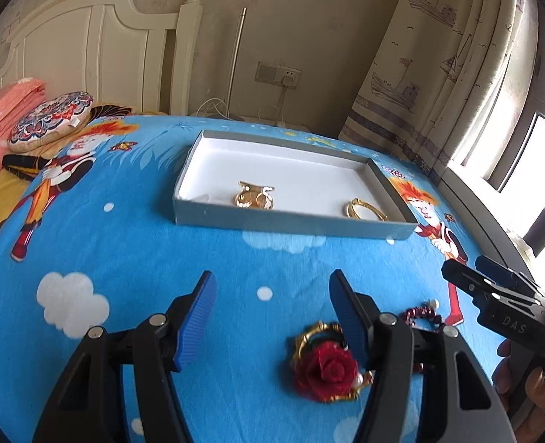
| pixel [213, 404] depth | 11 centimeters |
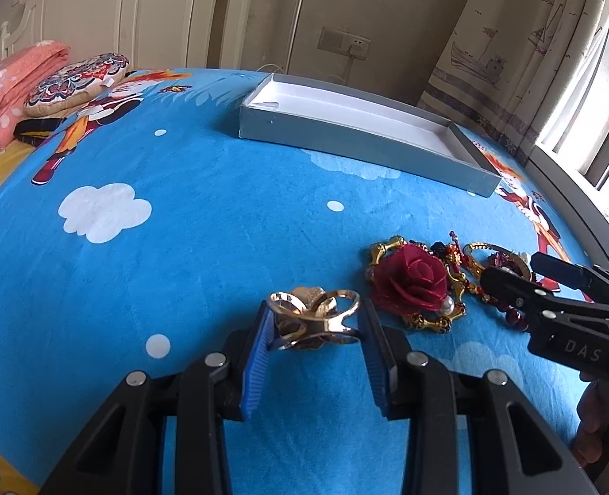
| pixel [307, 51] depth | 79 centimeters |
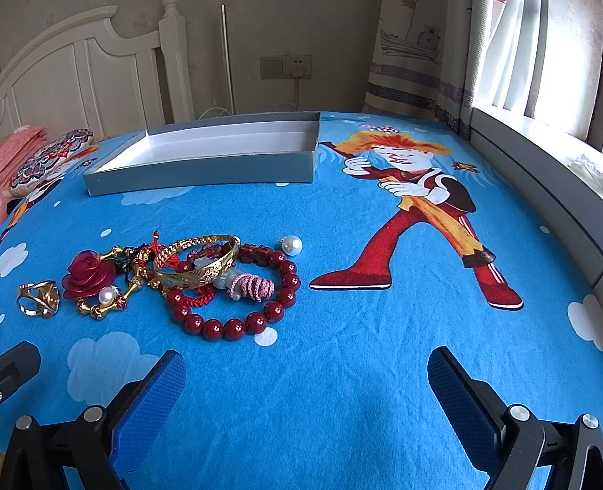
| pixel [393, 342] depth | 15 centimeters |
